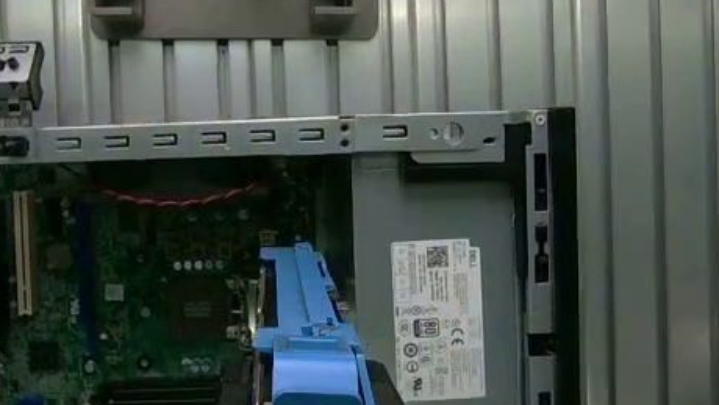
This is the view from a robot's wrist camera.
- Along the camera's depth axis, is the disk closer or farther than the white label?
- Closer.
- Determine if the disk sits right or left of the white label in the picture.
- Left.
- To place the white label at the motherboard near column 163, row 297, which direction across the image would it travel, left or right?
- Left.
- Do you think the white label is too wide for the gripper fingers if they open to 7 cm? Write 1 for yes and 0 for no.
- 0
- Would you say the disk is farther from the viewer than the motherboard near column 163, row 297, or closer to the viewer?
- Closer.
